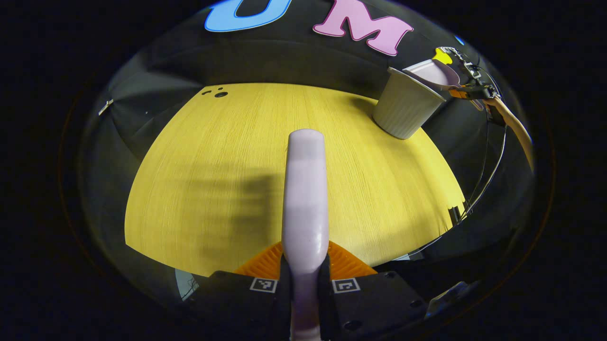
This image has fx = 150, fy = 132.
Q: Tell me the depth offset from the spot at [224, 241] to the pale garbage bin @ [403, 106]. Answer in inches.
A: 6.0 inches
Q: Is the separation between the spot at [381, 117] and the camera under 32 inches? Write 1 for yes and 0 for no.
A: 1
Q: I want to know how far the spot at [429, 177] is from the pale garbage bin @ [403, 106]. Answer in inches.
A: 11.0 inches
